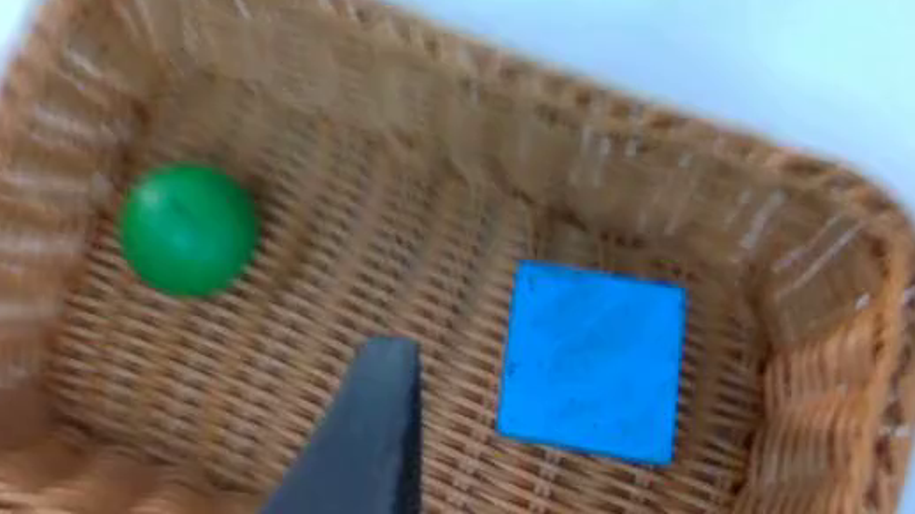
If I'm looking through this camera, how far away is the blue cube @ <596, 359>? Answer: 30.3 cm
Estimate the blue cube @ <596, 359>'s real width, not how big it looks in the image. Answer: 4.9 cm
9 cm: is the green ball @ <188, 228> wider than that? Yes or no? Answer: no
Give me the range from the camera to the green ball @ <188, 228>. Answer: 33.4 cm
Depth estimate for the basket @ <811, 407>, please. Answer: 33.4 cm
